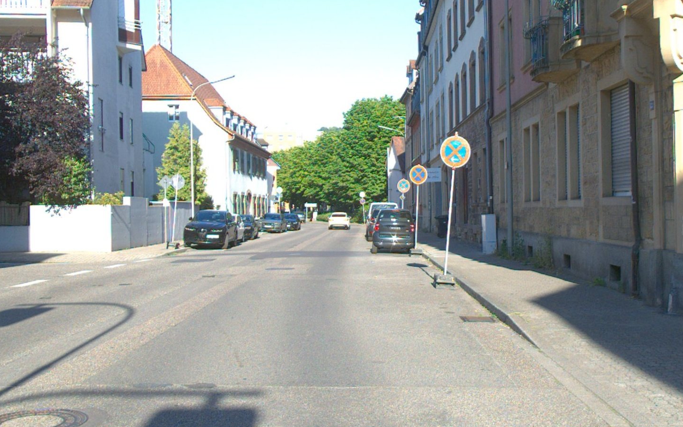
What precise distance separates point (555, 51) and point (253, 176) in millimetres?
54322

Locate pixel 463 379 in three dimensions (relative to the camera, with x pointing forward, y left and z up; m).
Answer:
(7.51, -1.20, -1.57)

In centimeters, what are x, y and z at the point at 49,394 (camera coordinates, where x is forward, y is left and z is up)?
(744, 282, -166)

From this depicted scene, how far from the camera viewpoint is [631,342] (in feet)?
29.1

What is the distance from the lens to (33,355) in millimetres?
9497

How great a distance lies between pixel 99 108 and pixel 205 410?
2939 cm

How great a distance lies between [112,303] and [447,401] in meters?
9.19

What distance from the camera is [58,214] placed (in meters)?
28.7

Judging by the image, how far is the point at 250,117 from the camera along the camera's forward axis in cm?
7155

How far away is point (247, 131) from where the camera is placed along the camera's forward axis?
71.5 metres

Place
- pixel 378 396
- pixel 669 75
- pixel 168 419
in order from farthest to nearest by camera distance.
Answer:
pixel 669 75 → pixel 378 396 → pixel 168 419

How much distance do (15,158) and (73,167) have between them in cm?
198

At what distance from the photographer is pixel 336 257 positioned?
2395cm

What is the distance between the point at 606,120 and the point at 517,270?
14.5ft

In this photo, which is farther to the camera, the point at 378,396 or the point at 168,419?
the point at 378,396

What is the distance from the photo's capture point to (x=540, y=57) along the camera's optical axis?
15580 millimetres

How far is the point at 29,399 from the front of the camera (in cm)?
732

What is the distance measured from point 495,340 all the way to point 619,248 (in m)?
4.13

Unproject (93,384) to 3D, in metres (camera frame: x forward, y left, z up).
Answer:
(7.73, 2.49, -1.63)

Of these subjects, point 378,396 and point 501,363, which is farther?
point 501,363

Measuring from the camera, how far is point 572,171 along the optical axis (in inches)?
619

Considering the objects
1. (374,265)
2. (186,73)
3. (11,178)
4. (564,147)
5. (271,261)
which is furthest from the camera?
(186,73)

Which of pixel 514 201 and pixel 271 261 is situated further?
pixel 271 261
